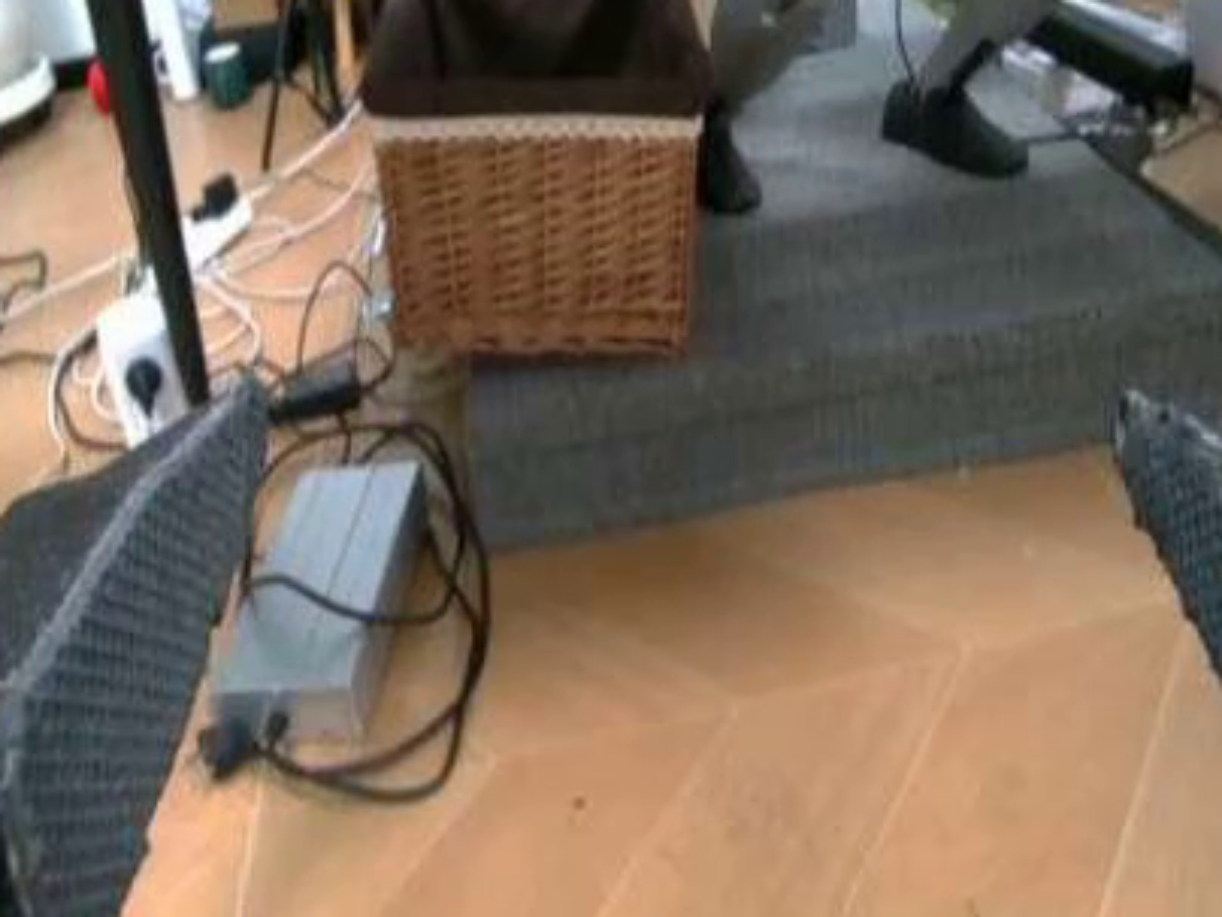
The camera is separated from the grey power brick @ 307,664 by 84 centimeters.
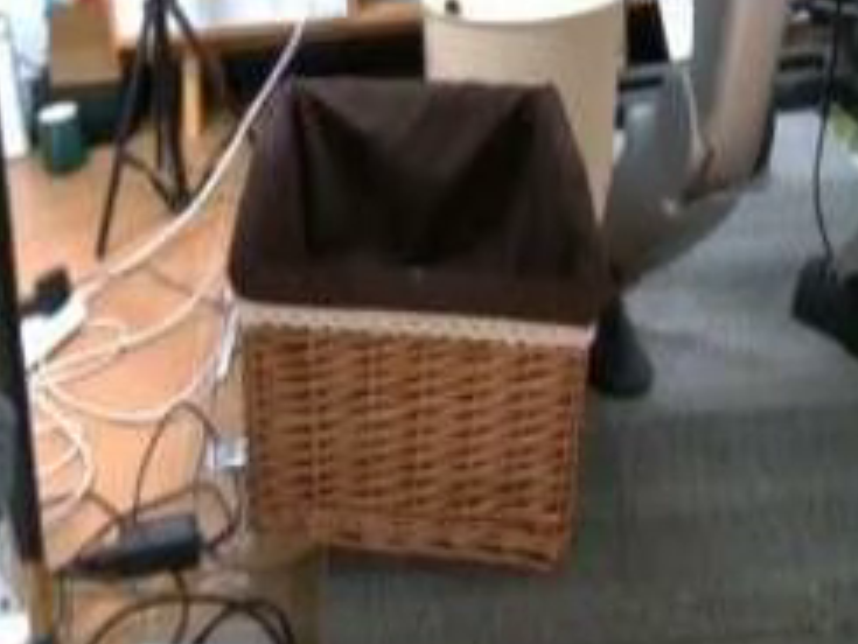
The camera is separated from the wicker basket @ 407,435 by 99 centimeters.
